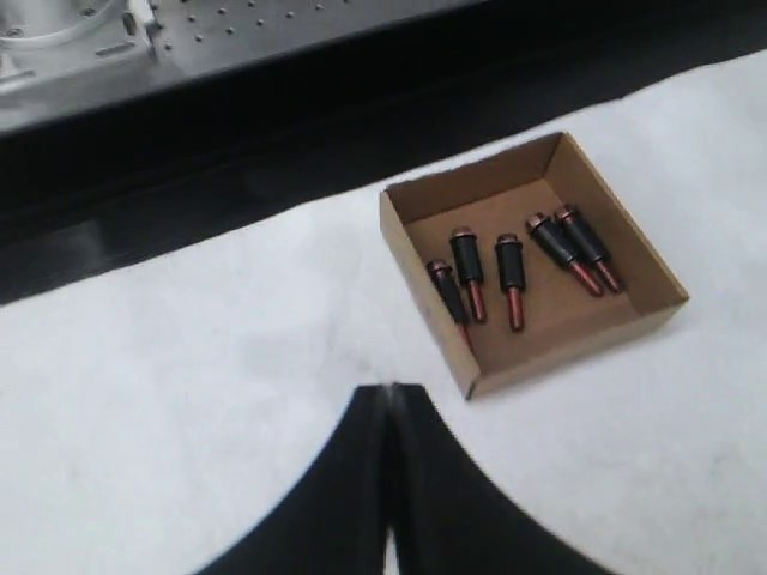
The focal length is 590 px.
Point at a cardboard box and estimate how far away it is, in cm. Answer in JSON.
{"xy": [491, 194], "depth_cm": 46.6}
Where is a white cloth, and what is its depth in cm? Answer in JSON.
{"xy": [174, 386], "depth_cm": 39.7}
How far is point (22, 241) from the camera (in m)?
0.46
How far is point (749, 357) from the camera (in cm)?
40.7
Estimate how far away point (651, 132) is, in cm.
49.9
